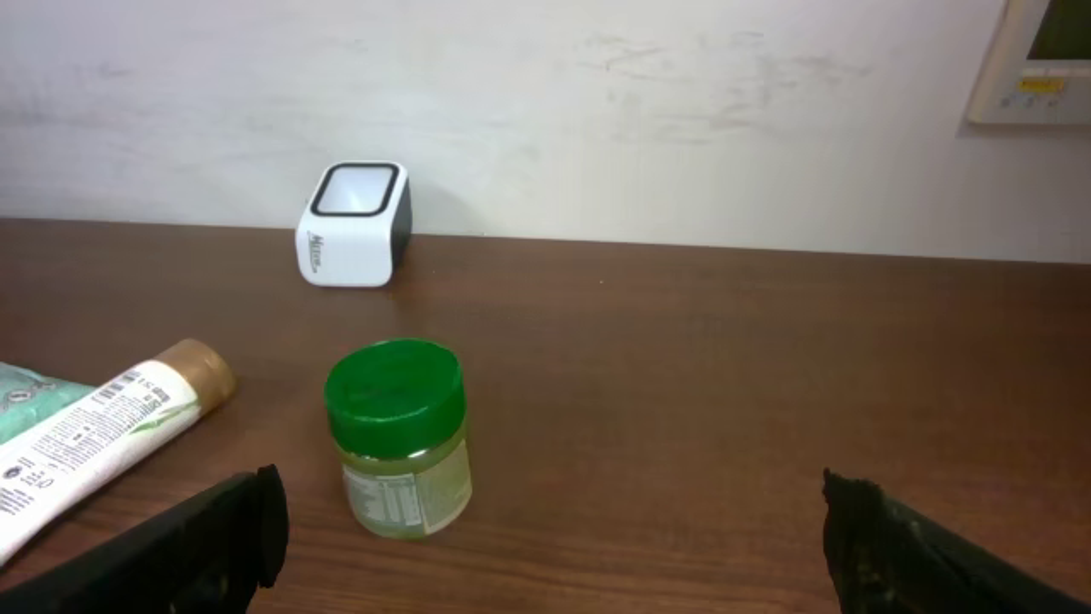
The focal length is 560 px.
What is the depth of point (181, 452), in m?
0.341
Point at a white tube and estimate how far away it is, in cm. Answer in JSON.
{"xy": [86, 444], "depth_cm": 29.6}
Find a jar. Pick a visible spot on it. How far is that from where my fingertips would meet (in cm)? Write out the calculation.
Where the fingertips would meet: pixel (539, 508), depth ≈ 9.5 cm
Jar: pixel (396, 398), depth ≈ 25.5 cm
Forward = object depth − fingertip depth = 25.5 − 9.5 = 16.0 cm
Right of the fingertips ≈ -6.6 cm
Down from the fingertips ≈ 0.8 cm
Straight-line distance = √(forward² + right² + down²) = √(16.0² + (-6.6)² + 0.8²) = 17.3 cm
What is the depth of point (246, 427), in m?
0.361
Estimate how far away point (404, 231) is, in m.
0.587
